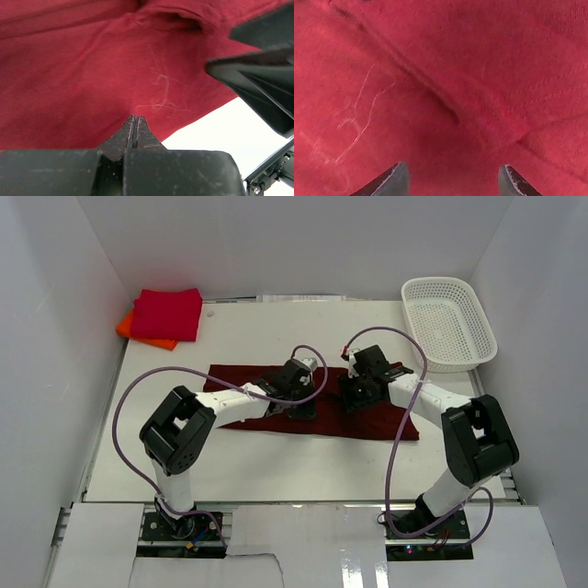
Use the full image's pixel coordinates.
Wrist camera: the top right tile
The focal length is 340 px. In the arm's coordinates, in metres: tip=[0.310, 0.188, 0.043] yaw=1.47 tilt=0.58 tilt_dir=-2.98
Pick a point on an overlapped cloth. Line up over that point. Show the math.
Overlapped cloth: pixel (579, 35)
Going straight down, the gripper lands at: (459, 157)
Error right in the image ≈ 0.050 m
Error up in the image ≈ 0.058 m
Image right, in the arm's axes = (cos(yaw), sin(yaw)) = (cos(1.47), sin(1.47)) = (0.101, 0.995)
Image up, in the arm's axes = (-sin(yaw), cos(yaw)) = (-0.995, 0.101)
Move = error right × image right + error up × image up = 0.050 × (0.101, 0.995) + 0.058 × (-0.995, 0.101) = (-0.053, 0.056) m
New position = tip + move = (0.310, 0.188) + (-0.053, 0.056) = (0.257, 0.244) m
Distance to move = √((-0.053)² + 0.056²) = 0.077 m
Lined up to begin with (within 0.02 m)? 0.077 ≥ 0.02, so no
